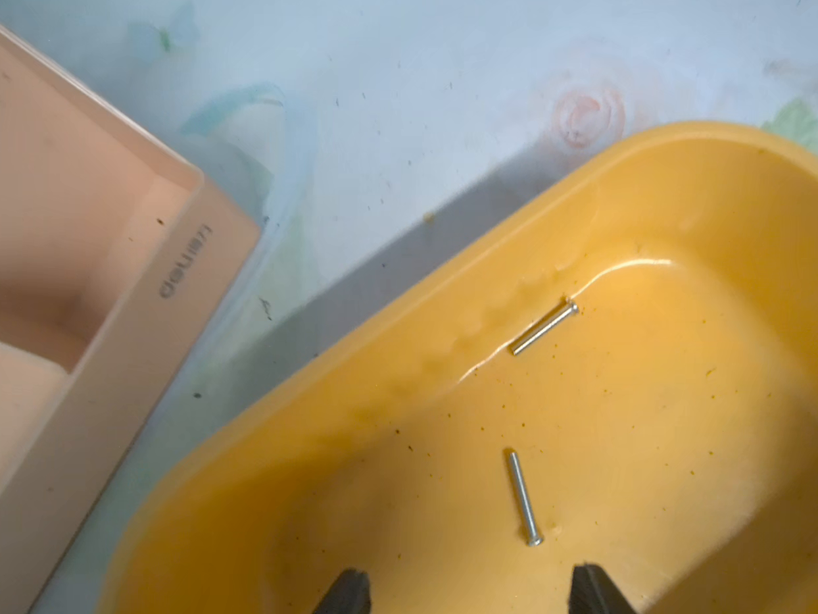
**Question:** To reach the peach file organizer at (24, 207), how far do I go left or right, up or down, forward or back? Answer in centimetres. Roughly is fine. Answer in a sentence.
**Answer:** The arm brings its fingertips to the peach file organizer at (24, 207) by translating the gripper 17 cm left, 5 cm up and 11 cm forward.

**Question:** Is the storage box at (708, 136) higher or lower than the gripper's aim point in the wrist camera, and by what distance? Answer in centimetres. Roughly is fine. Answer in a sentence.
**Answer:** Aligning the fingers with the storage box at (708, 136), as seen in the wrist camera, takes a vertical move of 7 cm up.

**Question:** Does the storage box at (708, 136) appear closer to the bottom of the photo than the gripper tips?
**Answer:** No.

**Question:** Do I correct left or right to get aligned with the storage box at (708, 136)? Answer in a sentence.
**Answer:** To bring the tool in line with the storage box at (708, 136), nudge it right.

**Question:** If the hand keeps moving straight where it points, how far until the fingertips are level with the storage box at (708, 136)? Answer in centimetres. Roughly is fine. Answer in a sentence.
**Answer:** The fingertips would draw level with the storage box at (708, 136) after a forward move of 8 cm.

